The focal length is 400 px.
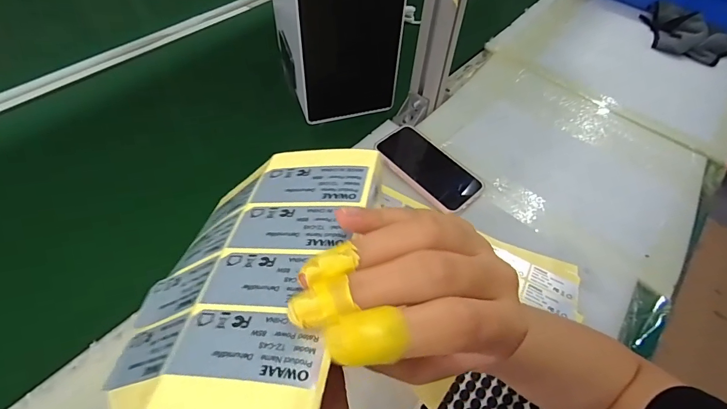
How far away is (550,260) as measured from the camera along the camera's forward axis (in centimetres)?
46.5

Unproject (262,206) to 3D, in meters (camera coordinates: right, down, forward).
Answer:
(-0.046, 0.001, 0.185)

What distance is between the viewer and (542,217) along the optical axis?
0.51 metres

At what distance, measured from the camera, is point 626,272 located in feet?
1.53

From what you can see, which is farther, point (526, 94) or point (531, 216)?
point (526, 94)

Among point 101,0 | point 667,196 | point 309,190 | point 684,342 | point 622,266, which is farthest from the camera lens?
point 684,342

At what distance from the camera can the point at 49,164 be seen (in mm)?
645

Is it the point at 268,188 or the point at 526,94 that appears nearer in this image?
the point at 268,188

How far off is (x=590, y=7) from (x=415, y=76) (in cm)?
59.6

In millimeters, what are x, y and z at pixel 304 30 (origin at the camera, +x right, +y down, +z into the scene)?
(-71, -211, 484)

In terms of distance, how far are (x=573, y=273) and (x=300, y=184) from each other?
1.294ft

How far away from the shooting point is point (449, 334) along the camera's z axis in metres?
0.13

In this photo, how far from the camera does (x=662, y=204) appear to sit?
524 millimetres

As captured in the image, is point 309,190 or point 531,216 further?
point 531,216

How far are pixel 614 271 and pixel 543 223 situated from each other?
96mm

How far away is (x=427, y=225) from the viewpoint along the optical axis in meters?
0.15

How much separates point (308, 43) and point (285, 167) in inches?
13.74

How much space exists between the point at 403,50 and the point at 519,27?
0.34 metres

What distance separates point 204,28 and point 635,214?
2.535 ft

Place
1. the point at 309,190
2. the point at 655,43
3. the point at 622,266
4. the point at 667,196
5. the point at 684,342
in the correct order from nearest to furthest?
the point at 309,190 < the point at 622,266 < the point at 667,196 < the point at 655,43 < the point at 684,342

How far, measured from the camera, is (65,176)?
2.162 ft

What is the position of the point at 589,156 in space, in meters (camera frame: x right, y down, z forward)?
(0.328, -0.069, 0.564)

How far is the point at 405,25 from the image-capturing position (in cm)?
52.9
